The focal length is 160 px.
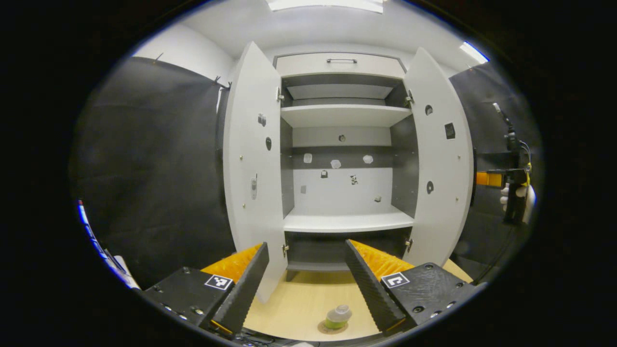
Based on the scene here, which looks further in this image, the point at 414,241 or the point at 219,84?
the point at 219,84

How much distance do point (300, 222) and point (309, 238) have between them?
27.4 centimetres

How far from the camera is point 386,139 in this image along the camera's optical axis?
0.669 m

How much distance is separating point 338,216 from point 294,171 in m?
0.312

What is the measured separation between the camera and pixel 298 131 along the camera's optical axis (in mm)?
712

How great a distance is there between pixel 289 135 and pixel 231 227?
1.729 feet

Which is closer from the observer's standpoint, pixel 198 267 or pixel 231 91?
pixel 231 91

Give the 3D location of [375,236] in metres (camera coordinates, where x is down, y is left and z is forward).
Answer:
(0.345, -0.336, 0.661)

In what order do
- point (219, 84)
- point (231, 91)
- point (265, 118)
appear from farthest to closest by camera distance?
1. point (219, 84)
2. point (265, 118)
3. point (231, 91)

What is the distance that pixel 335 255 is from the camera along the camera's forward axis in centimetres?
55.0

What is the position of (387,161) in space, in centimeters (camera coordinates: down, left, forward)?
(-7.8, -38.8, 67.5)

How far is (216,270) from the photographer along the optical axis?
7.9 centimetres

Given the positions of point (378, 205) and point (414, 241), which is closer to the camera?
point (414, 241)

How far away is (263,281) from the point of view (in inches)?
11.30

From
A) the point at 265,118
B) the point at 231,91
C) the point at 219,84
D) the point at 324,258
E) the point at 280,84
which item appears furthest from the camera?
the point at 219,84

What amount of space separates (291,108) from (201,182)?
0.808 meters

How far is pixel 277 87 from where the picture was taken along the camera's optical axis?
1.350 feet

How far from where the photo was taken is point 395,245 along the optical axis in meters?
0.536

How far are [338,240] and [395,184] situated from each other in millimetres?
404

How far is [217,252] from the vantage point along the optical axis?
863 millimetres

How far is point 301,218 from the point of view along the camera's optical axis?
56.4 cm

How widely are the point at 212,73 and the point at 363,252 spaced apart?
1442 millimetres

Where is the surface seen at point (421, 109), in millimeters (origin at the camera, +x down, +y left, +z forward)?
(-233, -352, 338)
